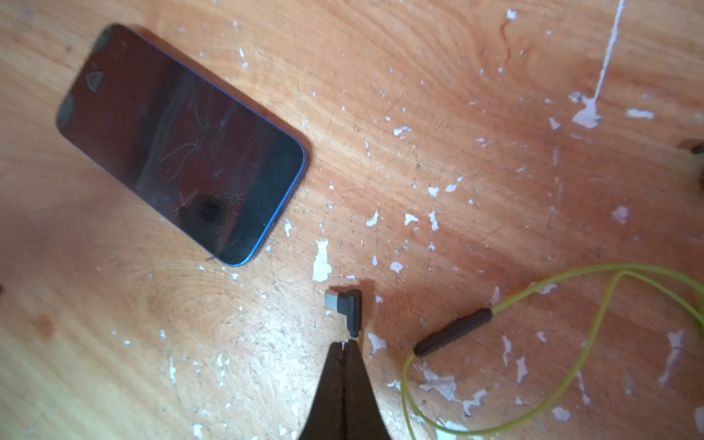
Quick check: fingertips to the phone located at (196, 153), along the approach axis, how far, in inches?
2.9 in
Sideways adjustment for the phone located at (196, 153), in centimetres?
left: 8.4 cm
